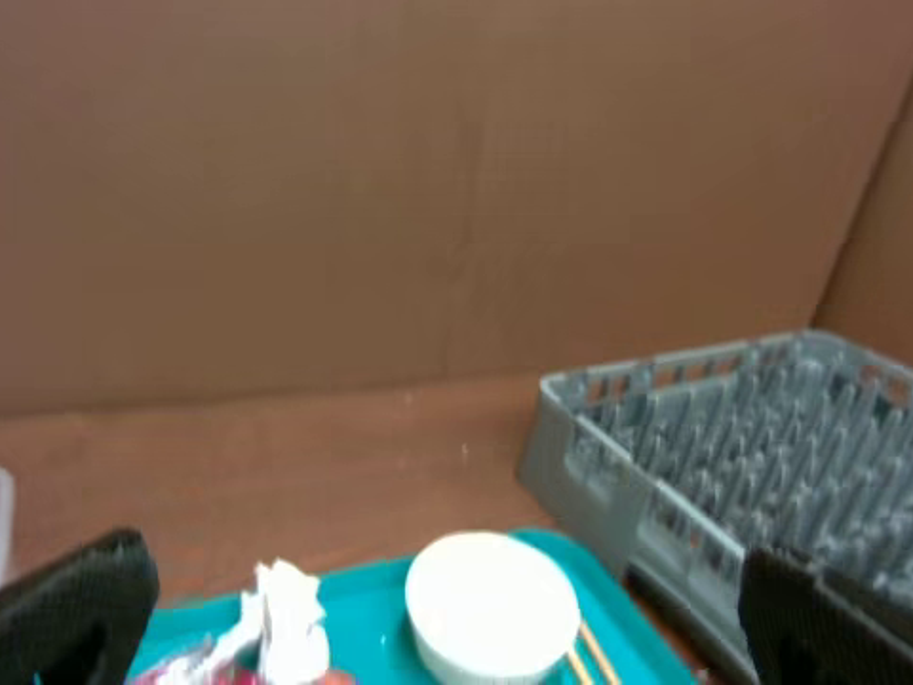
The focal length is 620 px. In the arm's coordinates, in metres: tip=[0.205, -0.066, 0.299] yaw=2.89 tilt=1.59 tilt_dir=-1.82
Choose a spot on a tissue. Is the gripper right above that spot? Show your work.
Tissue: at (286, 613)
Spot straight below the gripper: below the image
Error right in the image ≈ -0.066 m
Error up in the image ≈ 0.207 m
Image right, in the arm's axes = (cos(yaw), sin(yaw)) = (cos(2.89), sin(2.89)) = (-0.969, 0.249)
Image up, in the arm's axes = (-sin(yaw), cos(yaw)) = (-0.249, -0.969)
Move = error right * image right + error up * image up = -0.066 * (-0.969, 0.249) + 0.207 * (-0.249, -0.969) = (0.012, -0.217) m
Target = tip + move = (0.205, -0.066) + (0.012, -0.217) = (0.217, -0.283) m
Length of the move = sqrt(0.012^2 + (-0.217)^2) = 0.217 m
Lined up (within 0.02 m)? 0.217 >= 0.02, so no
